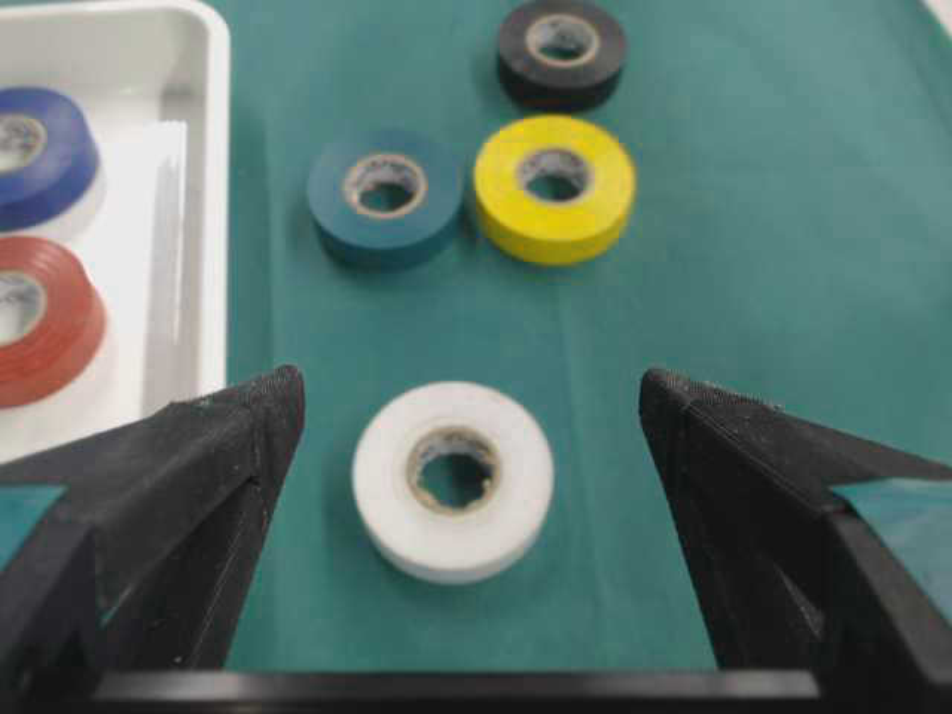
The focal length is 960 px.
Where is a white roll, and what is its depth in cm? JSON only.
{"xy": [441, 543], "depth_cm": 35.5}
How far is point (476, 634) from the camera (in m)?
0.36
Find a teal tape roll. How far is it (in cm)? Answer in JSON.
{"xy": [391, 234], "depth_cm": 42.7}
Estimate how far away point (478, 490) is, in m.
0.39
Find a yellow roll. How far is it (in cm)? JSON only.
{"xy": [537, 229], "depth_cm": 43.0}
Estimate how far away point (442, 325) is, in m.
0.43
